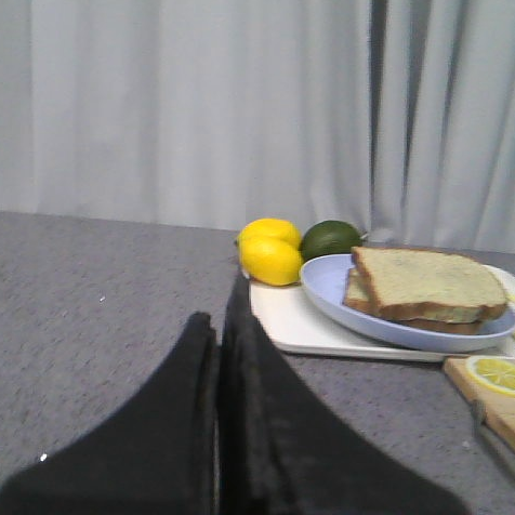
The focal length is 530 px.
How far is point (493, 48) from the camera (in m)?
0.762
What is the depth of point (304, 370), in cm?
46.9
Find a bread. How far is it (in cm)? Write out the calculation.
Position in the image: (409, 282)
Endpoints: (362, 282), (504, 289)
Size in the image = sqrt((504 - 362)^2 + (289 - 282)^2) = 142 px
Real size ≈ 14.1 cm
Distance from the camera = focal length * real size / size in the image = 530 * 14.1 / 142 = 52.6 cm
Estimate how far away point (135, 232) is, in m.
0.779
